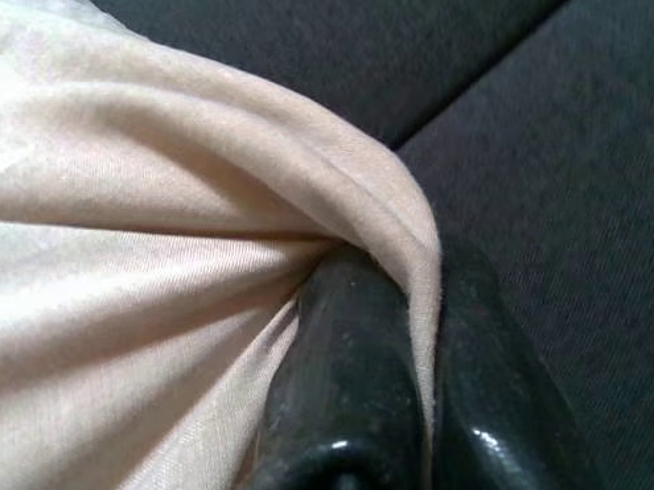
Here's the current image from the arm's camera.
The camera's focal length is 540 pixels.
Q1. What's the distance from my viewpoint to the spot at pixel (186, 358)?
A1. Roughly 0.081 meters.

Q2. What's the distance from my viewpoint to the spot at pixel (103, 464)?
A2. Roughly 0.075 meters.

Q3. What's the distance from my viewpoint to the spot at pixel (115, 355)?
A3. Roughly 0.079 meters.

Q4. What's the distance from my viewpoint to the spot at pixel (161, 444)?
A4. Roughly 0.077 meters.

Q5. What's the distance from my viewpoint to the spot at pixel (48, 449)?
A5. Roughly 0.073 meters.

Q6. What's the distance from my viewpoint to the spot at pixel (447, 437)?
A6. Roughly 0.056 meters.

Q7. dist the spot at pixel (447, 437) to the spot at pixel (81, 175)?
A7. roughly 0.068 meters

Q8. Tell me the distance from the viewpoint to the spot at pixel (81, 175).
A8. About 0.085 meters.

